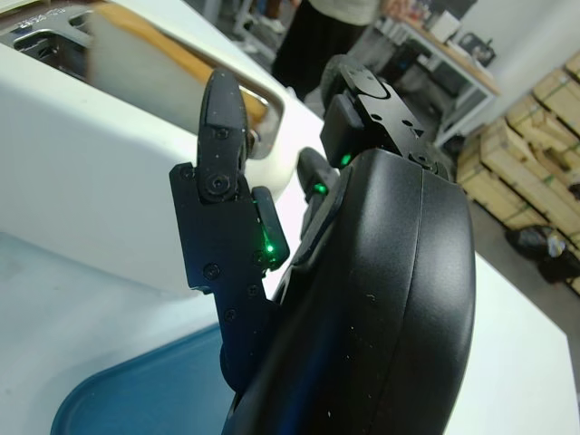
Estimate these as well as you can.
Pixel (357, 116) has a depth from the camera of 0.098 m.
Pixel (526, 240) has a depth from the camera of 2.562 m.
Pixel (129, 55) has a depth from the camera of 0.165 m.
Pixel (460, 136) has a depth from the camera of 3.073 m.
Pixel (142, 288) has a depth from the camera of 0.240 m.
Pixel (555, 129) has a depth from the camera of 2.227 m.
